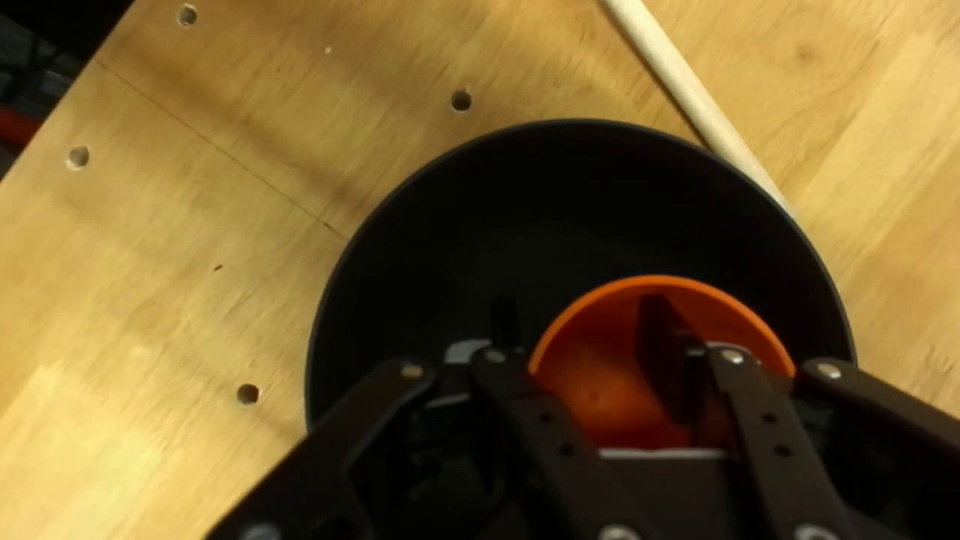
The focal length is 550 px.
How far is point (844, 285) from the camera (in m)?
0.235
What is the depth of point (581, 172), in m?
0.198
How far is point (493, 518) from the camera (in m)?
0.083
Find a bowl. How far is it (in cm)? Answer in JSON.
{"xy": [517, 196], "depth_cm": 21.0}
